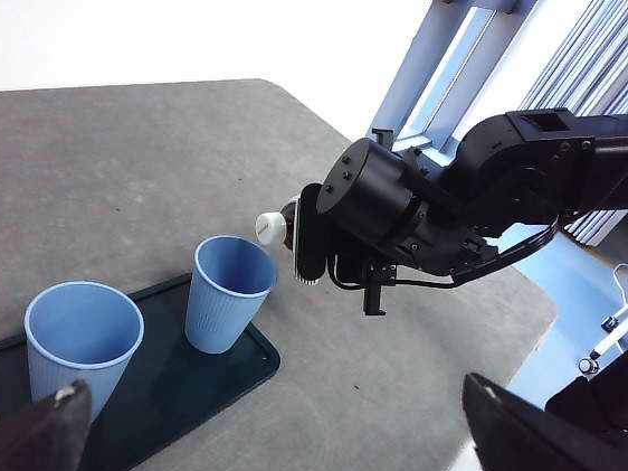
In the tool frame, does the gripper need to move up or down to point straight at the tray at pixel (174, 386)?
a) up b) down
b)
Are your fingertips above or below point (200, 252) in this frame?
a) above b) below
b)
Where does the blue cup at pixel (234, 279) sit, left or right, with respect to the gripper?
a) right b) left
b)
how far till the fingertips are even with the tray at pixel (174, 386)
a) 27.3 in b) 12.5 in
b)
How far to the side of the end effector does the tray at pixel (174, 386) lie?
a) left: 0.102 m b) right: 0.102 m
a)
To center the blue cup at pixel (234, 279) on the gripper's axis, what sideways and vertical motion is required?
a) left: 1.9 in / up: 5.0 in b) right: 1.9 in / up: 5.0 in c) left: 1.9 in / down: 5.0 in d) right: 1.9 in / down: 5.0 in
c)
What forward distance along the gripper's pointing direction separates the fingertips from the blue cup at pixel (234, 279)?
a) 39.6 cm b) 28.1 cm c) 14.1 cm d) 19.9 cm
a)
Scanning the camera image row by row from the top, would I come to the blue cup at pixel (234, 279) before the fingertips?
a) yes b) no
a)
